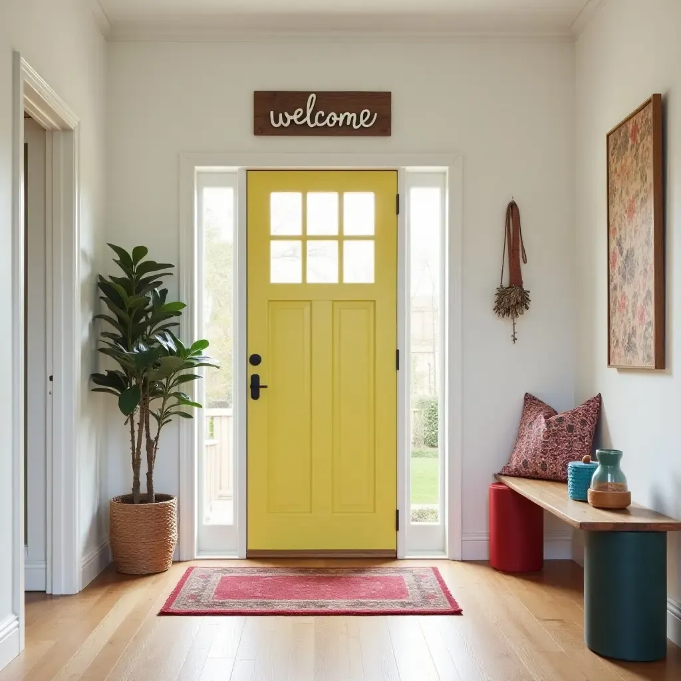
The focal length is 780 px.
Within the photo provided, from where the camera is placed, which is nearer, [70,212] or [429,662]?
[429,662]

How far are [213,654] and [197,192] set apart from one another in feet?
8.01

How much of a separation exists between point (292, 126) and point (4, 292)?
6.23 feet

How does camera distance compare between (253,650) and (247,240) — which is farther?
(247,240)

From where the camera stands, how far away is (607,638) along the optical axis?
2.76m

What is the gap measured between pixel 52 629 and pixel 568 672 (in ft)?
6.36

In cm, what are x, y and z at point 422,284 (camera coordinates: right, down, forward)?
(45, -30, 427)

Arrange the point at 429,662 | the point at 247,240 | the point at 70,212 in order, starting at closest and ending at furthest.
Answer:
the point at 429,662 < the point at 70,212 < the point at 247,240

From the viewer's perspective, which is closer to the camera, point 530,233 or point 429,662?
point 429,662

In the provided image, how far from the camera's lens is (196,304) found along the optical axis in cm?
414

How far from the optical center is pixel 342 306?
4184mm

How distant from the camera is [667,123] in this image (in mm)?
3064

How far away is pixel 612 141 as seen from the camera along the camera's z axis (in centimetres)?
357

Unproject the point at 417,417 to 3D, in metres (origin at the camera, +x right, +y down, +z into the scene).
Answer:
(0.42, 0.42, 4.26)

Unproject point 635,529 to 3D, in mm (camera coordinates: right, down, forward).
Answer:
(1031, 661, 2719)

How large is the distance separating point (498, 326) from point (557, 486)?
3.08ft

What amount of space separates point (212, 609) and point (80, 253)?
172 centimetres

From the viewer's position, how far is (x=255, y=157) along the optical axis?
411cm

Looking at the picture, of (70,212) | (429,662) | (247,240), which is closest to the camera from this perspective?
(429,662)

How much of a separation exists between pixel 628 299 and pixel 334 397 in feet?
5.24

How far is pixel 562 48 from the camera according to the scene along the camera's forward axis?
416 cm

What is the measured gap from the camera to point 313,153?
411 centimetres

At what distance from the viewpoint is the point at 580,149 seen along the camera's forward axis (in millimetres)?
4070
